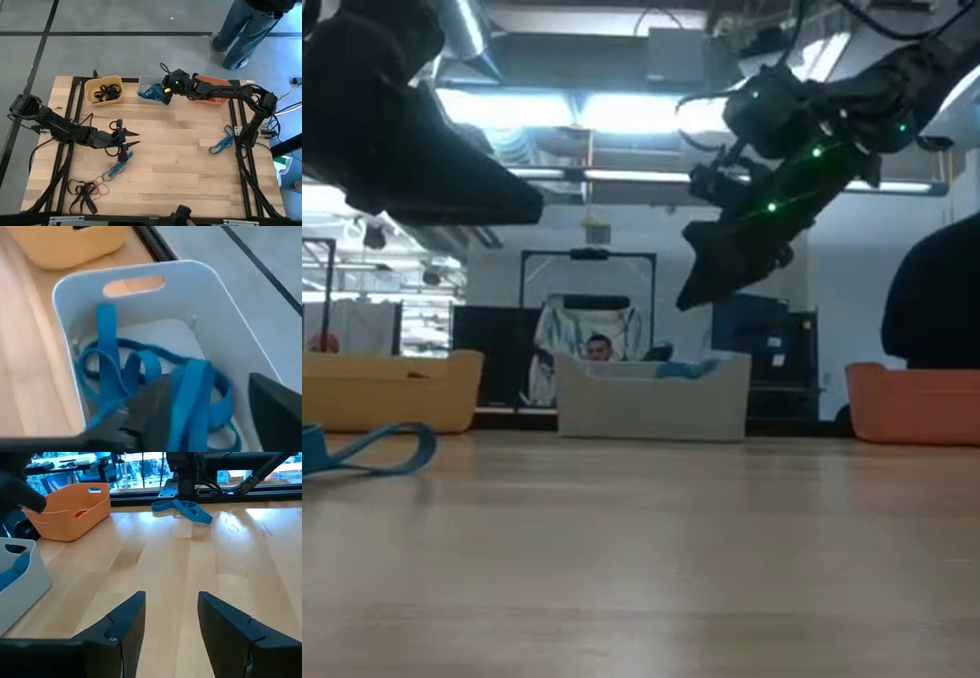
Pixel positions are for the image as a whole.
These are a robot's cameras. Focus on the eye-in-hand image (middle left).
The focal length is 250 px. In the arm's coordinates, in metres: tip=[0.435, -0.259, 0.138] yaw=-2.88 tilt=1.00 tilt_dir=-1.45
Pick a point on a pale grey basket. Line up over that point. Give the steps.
Pale grey basket: at (203, 287)
Going straight down, the gripper lands at: (172, 442)
Gap right in the picture ≈ 0.021 m
Gap up in the picture ≈ 0.140 m
Picture right, in the arm's axes = (cos(yaw), sin(yaw)) = (cos(-2.88), sin(-2.88)) = (-0.966, -0.259)
Picture up, in the arm's axes = (-sin(yaw), cos(yaw)) = (0.259, -0.966)
Move = gap right · picture right + gap up · picture up = 0.021 · (-0.966, -0.259) + 0.140 · (0.259, -0.966) = (0.016, -0.141) m
Target = tip + move = (0.435, -0.259) + (0.016, -0.141) = (0.451, -0.400) m
Length of the move = √(0.016² + (-0.141)²) = 0.142 m
Lined up before the move (within 0.02 m)? 0.142 ≥ 0.02, so no
